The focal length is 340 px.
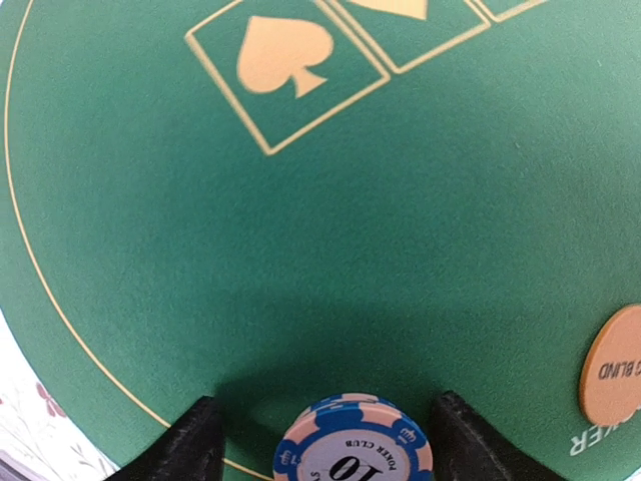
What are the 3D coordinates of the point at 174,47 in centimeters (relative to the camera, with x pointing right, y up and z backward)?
(-4.9, 6.4, -9.5)

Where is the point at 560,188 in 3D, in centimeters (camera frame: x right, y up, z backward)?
(7.6, 1.6, -9.0)

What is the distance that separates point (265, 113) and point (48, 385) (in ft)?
0.438

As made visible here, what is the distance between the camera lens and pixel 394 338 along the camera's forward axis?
0.304 feet

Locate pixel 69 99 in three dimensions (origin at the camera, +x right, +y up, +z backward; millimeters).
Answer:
(-95, 52, -96)

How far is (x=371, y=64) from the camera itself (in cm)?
9.2

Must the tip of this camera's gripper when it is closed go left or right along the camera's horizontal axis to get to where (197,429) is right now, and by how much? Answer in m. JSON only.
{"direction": "left", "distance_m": 0.032}

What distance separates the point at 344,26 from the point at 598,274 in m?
0.117

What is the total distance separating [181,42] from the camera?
9.4cm

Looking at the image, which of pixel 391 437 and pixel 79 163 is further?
pixel 79 163

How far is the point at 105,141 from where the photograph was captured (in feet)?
0.314

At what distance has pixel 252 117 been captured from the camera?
0.307ft

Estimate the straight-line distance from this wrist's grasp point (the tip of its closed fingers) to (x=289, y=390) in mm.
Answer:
13

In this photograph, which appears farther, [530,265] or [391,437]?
[530,265]

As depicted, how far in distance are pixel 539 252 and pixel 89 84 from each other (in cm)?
16.3

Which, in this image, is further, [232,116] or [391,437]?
[232,116]

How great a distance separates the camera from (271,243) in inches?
3.69

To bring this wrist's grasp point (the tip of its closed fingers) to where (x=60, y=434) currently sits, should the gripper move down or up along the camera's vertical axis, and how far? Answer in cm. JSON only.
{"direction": "down", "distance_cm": 3.2}

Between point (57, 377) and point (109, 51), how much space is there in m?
0.125

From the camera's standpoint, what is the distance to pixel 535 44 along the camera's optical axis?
90mm

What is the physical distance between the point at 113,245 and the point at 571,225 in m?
0.148

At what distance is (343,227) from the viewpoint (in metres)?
0.093

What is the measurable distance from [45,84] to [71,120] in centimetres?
2.9

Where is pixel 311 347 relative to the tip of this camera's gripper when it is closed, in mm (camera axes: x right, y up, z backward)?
(-4, 22, 0)

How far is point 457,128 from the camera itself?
9.2 cm
